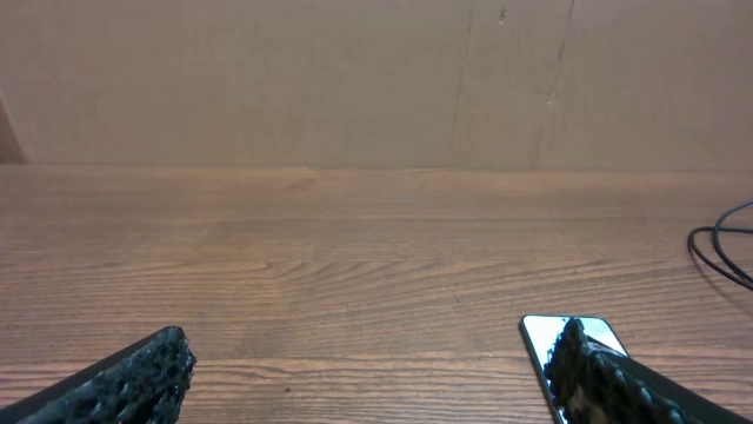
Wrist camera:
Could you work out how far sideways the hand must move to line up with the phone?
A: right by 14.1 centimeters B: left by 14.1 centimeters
A
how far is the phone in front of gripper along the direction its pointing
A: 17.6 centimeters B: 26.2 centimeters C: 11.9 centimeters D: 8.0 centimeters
A
